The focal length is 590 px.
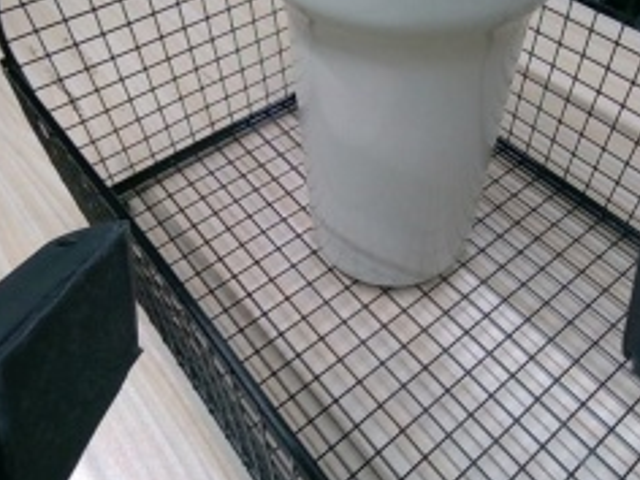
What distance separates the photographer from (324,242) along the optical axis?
0.272 meters

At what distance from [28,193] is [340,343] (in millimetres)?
197

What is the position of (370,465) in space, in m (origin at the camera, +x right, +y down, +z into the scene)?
(0.019, 0.087, 0.233)

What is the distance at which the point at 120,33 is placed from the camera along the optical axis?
0.426 meters

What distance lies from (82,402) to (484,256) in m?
0.239

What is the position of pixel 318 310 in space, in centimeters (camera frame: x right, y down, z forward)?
(0.0, 3.2, 27.5)

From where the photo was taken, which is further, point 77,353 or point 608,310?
point 608,310

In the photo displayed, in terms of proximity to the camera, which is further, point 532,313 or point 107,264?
point 532,313

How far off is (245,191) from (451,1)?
0.195 meters

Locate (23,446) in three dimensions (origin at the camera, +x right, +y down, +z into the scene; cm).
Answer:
(-3.2, 2.2, 6.5)

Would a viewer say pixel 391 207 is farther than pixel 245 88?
No

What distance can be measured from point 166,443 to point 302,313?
78mm

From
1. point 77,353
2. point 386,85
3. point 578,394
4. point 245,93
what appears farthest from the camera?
point 245,93

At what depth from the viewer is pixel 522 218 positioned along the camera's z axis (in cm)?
30.1

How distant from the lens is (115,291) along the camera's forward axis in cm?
8.6

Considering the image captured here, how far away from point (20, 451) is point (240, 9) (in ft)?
1.400

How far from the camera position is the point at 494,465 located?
230 millimetres

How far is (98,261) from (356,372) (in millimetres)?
188

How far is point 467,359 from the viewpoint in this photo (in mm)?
257

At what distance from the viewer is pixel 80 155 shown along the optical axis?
0.199m

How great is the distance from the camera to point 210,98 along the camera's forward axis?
14.77 inches

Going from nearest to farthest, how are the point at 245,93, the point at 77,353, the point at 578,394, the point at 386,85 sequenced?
the point at 77,353 → the point at 386,85 → the point at 578,394 → the point at 245,93

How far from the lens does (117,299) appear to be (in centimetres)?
8.8
